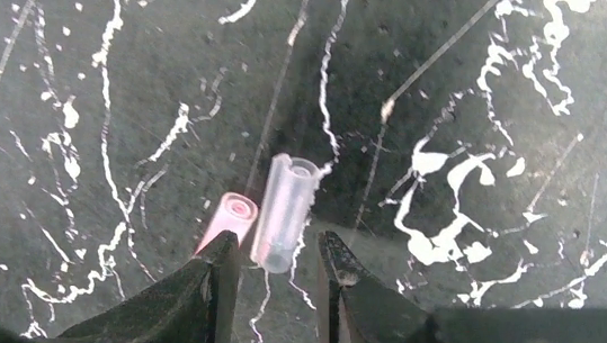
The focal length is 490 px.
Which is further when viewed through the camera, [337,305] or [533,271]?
[533,271]

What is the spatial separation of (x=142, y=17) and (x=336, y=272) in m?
0.099

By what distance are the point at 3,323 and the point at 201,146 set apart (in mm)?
172

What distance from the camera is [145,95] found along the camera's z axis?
16.1 centimetres

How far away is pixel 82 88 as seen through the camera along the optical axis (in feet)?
0.548

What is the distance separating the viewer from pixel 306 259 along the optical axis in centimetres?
17.2

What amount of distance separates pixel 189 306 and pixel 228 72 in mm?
81

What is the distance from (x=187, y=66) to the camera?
152 millimetres

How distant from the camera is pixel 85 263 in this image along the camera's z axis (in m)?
0.208

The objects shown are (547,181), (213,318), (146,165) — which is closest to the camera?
(213,318)

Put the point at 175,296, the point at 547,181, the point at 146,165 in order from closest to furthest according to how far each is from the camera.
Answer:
1. the point at 175,296
2. the point at 547,181
3. the point at 146,165

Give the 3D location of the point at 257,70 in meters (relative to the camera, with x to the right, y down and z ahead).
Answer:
(-0.014, -0.030, 0.146)

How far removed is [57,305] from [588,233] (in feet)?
0.726

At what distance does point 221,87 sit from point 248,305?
3.45 inches

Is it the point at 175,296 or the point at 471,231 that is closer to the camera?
the point at 175,296

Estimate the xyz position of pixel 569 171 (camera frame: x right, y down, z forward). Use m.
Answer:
(0.072, 0.000, 0.132)

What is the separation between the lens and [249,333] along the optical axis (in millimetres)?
197

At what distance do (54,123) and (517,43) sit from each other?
15.6cm

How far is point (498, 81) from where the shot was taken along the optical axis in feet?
0.419

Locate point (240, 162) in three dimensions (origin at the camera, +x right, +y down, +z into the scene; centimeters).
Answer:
(-2.1, -0.3, 16.2)

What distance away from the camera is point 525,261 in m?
0.148

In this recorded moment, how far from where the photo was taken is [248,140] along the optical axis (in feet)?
0.516

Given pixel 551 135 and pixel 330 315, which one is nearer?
pixel 330 315
